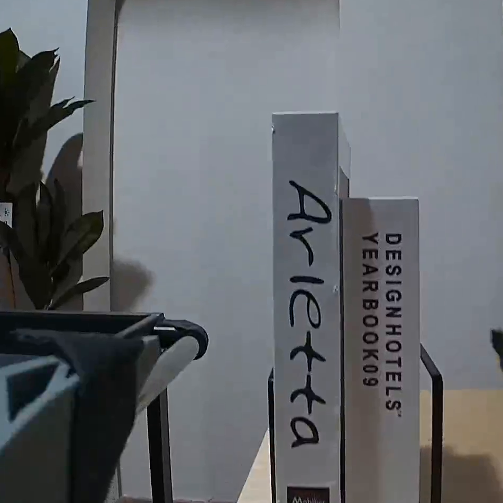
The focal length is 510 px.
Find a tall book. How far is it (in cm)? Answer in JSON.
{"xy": [305, 324], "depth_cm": 30.2}
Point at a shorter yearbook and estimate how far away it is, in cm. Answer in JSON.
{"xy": [383, 367], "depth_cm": 31.0}
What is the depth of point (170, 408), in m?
1.711
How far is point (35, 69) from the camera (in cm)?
133.0
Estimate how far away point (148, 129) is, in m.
1.738
